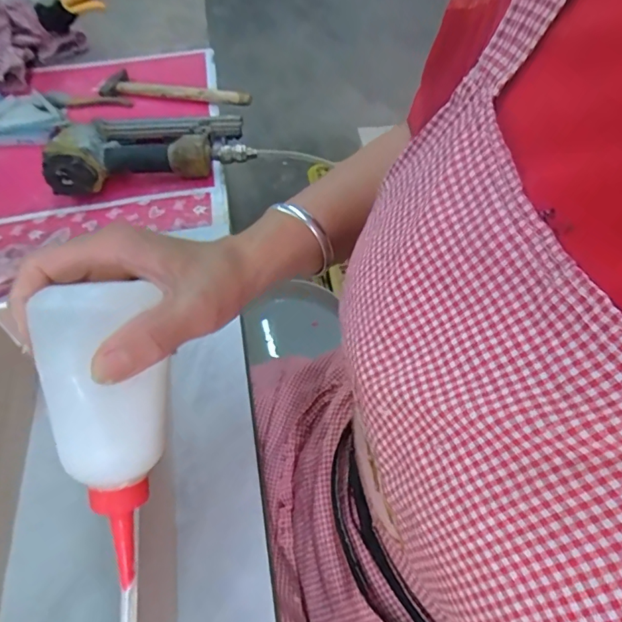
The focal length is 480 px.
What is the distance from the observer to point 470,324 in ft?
0.621

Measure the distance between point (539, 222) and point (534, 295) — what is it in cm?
2.6

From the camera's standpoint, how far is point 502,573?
0.158 metres

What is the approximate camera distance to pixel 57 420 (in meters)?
0.225

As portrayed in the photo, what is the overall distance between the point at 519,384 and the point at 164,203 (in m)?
0.535

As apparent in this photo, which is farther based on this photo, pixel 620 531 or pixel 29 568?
pixel 29 568

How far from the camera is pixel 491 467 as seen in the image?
165mm

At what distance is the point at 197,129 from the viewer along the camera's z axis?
669 millimetres

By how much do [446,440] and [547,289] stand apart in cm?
6.6

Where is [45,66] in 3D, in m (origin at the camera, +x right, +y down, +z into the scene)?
(-0.478, -0.441, 0.868)

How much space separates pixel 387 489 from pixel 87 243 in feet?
0.619

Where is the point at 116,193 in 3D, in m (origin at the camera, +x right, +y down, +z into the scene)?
(-0.246, -0.149, 0.609)

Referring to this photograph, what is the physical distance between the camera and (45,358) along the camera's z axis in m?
0.218

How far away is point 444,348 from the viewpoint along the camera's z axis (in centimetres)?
19.5

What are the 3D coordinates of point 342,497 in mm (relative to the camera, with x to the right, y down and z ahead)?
(24, 142, 367)

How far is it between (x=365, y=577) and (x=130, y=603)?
0.521 feet

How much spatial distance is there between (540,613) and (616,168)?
14.1 cm

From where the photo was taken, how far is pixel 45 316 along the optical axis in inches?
8.55

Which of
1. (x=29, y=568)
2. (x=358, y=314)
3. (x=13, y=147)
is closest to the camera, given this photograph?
(x=358, y=314)

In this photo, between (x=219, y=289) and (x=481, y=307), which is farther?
(x=219, y=289)

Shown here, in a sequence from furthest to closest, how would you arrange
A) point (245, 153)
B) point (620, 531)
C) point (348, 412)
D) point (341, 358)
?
point (245, 153) → point (341, 358) → point (348, 412) → point (620, 531)

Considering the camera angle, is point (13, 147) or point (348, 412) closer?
point (348, 412)

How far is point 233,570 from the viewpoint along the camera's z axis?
0.339 metres
